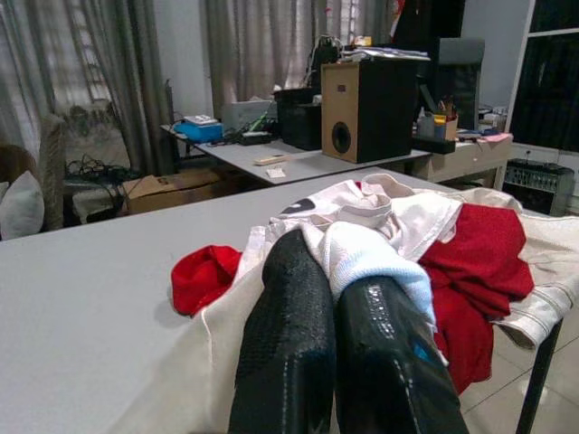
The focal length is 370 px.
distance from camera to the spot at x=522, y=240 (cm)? 54.2 centimetres
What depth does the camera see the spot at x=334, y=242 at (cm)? 7.9 centimetres
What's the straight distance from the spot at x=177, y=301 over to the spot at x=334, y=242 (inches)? 19.5 inches
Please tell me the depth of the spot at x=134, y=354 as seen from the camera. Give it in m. 0.450 metres
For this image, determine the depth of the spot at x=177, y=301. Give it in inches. 20.9 inches
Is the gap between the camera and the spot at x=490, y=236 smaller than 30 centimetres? nope
